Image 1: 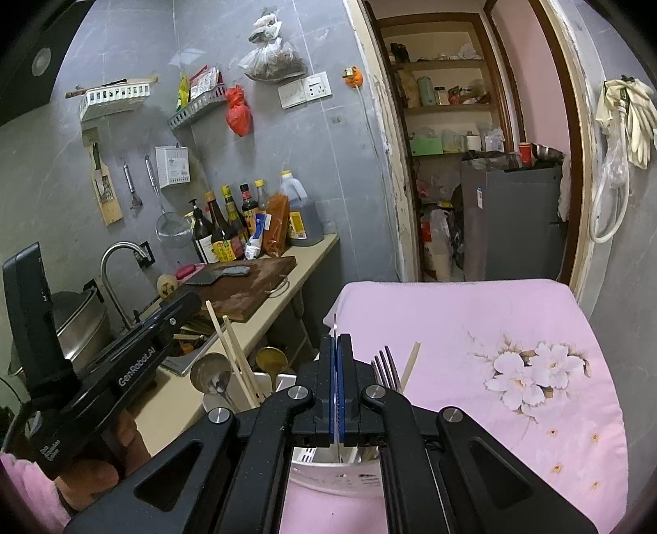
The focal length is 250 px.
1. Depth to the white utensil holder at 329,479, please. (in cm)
~16.0 cm
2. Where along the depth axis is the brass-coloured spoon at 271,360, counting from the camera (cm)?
~21.2 cm
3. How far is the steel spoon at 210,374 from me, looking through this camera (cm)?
~20.2 cm
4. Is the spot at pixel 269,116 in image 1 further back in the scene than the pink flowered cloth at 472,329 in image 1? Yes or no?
yes
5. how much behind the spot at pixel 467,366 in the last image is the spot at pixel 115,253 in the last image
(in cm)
~28.1 cm
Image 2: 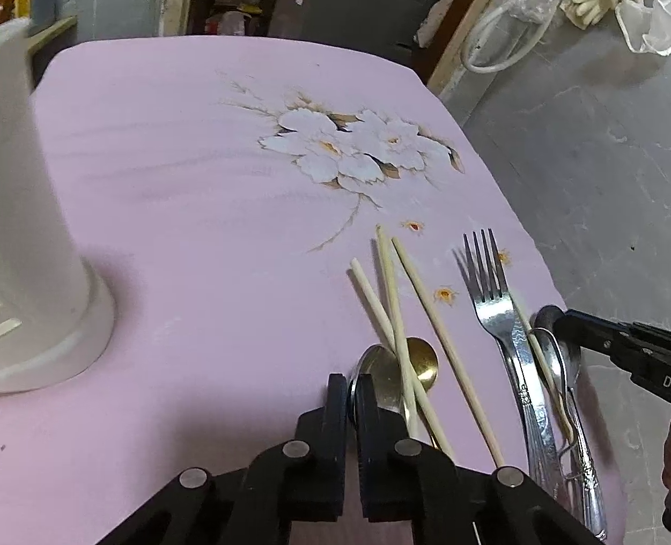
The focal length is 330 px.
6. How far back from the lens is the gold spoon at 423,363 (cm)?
~14.9 cm
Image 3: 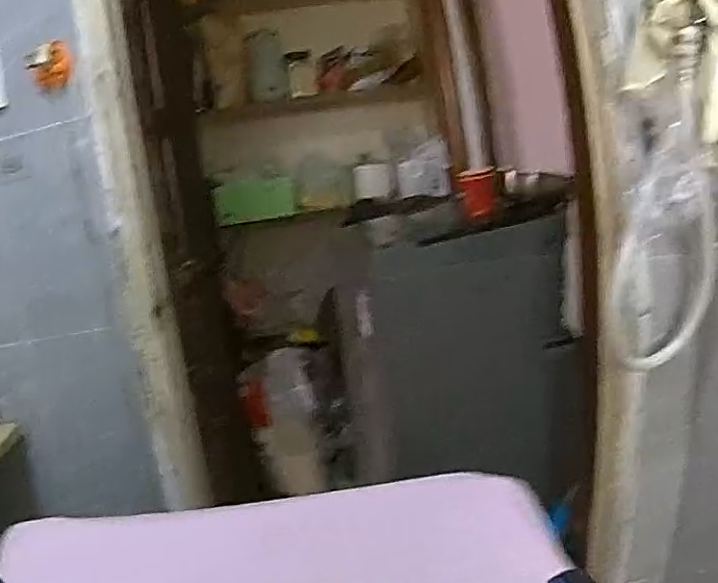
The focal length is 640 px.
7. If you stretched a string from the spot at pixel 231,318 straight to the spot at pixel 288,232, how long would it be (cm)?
~35.3 cm
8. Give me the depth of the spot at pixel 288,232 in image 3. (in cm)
~207.2 cm
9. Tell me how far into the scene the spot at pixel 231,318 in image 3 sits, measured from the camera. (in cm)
~191.0 cm
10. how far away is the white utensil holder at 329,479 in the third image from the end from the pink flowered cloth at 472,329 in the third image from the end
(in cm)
~31.4 cm
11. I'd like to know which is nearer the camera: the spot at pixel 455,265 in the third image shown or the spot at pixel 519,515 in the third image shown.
the spot at pixel 519,515 in the third image shown
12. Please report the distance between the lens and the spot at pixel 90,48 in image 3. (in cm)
~78.1 cm
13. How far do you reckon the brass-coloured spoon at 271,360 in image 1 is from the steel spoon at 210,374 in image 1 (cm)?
~6.2 cm
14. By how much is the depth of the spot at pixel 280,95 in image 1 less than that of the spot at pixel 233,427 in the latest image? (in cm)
102.2 cm
